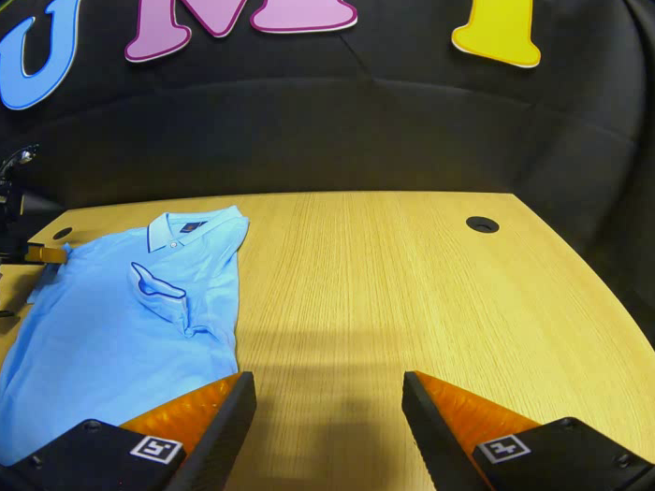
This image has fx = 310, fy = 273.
Operator: Who's closer to the camera, pixel (186,164) or the wooden table located at (383,295)?
Robot: the wooden table located at (383,295)
Operator: I want to know how far pixel (343,356) is from the camera.
Robot: 23.4 cm
Operator: Along the viewing direction, how far away is pixel (204,96)?
Robot: 38.7 cm
Operator: Guess how far pixel (506,289) is from the lens.
Robot: 28.3 cm
Operator: closer to camera: pixel (95,289) or pixel (180,235)?
Robot: pixel (95,289)
Operator: Work out how far pixel (350,462) is from the camera's viewpoint.
Robot: 15.1 cm
